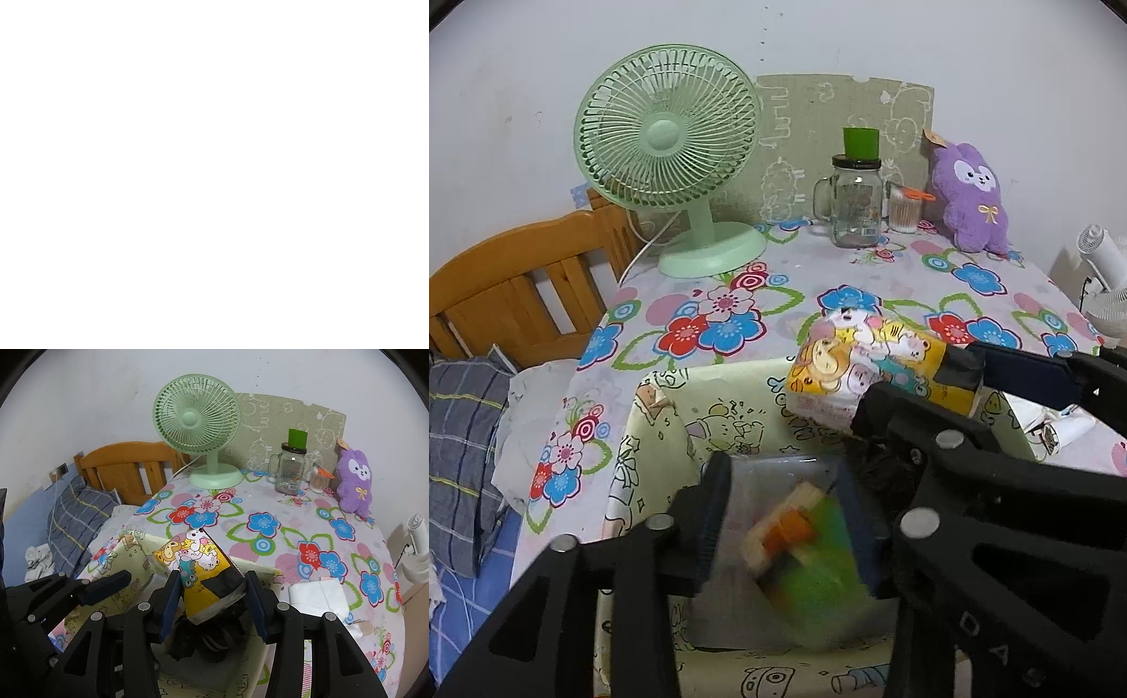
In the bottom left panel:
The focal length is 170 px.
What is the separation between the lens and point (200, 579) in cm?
10.9

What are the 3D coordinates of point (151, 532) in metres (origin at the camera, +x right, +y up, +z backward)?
(-0.134, 0.002, -0.345)

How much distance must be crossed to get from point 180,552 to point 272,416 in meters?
0.520

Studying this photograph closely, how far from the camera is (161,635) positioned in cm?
6.3

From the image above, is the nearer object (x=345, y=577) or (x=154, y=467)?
(x=345, y=577)

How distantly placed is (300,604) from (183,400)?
0.435 meters

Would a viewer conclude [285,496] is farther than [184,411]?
Yes

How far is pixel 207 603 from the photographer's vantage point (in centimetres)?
9.9

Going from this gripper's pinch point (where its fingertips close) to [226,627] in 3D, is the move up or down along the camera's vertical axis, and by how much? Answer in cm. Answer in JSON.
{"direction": "down", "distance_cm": 6.3}

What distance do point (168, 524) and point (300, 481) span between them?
0.361 metres

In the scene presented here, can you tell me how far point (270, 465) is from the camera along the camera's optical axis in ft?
1.651

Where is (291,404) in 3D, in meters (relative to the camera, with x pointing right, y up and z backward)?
(0.243, 0.397, -0.350)

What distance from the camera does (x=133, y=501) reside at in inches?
34.12

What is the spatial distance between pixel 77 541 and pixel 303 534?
927 mm

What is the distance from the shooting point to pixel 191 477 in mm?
500

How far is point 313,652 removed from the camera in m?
0.054

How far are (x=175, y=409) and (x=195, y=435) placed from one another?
80 mm

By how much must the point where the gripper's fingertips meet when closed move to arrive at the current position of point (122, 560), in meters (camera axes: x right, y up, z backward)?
(-0.119, 0.000, -0.061)

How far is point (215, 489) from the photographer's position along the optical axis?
0.458 meters

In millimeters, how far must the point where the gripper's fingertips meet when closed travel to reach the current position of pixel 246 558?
165

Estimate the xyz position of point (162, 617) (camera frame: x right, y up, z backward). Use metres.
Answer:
(-0.024, -0.041, -0.071)

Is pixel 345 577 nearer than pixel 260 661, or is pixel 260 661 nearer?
pixel 260 661

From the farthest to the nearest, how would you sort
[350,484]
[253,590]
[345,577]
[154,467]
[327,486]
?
[154,467]
[327,486]
[350,484]
[345,577]
[253,590]

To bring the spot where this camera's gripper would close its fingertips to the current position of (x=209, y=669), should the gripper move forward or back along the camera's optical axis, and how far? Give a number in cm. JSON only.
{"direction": "forward", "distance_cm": 2.3}

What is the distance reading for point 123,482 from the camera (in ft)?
2.610

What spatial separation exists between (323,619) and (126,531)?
15.42 inches

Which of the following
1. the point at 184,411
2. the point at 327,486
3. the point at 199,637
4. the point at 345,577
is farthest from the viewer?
the point at 327,486
